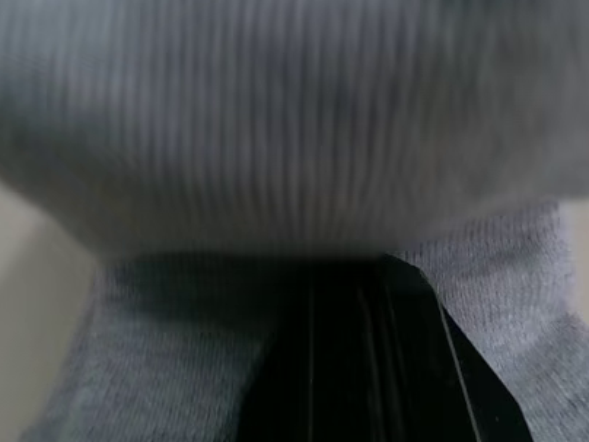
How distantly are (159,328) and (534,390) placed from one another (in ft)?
0.19

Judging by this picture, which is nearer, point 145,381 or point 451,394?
point 451,394

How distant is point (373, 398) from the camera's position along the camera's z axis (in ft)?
0.20

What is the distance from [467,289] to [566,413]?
0.02m

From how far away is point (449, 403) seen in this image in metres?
0.06

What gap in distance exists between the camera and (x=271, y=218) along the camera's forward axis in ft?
0.21

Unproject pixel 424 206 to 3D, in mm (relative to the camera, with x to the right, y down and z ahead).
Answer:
(16, -2, 69)

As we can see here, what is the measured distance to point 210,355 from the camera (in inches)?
3.48

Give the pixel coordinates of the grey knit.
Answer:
(298, 86)

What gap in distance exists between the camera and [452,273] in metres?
0.09

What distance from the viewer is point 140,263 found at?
0.291 feet

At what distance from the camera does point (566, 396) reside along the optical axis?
0.09 metres

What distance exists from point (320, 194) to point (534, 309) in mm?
52

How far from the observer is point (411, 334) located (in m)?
0.07

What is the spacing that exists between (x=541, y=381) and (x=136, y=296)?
0.07 m

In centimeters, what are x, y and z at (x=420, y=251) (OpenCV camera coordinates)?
(2.0, 0.5, 9.1)

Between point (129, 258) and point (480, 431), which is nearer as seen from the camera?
point (480, 431)
